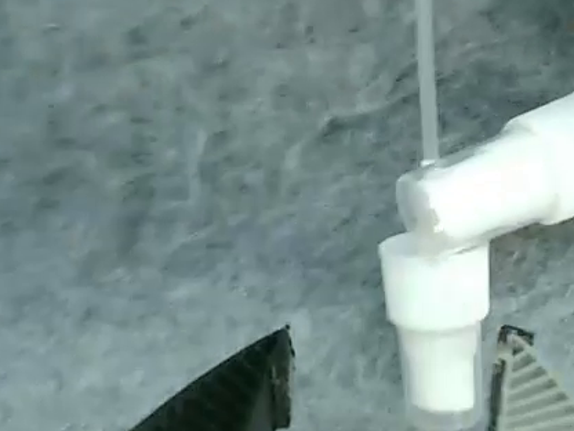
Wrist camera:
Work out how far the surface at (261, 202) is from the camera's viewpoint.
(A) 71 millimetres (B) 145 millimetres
(B)
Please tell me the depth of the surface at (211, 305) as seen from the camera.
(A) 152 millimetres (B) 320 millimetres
(A)
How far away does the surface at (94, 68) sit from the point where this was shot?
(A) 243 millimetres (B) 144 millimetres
(B)
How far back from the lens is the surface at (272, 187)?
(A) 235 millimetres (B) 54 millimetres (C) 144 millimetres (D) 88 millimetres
(C)
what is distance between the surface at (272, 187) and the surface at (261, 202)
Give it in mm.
4 millimetres
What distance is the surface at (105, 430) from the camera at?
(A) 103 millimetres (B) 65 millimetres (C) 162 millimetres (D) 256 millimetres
(C)
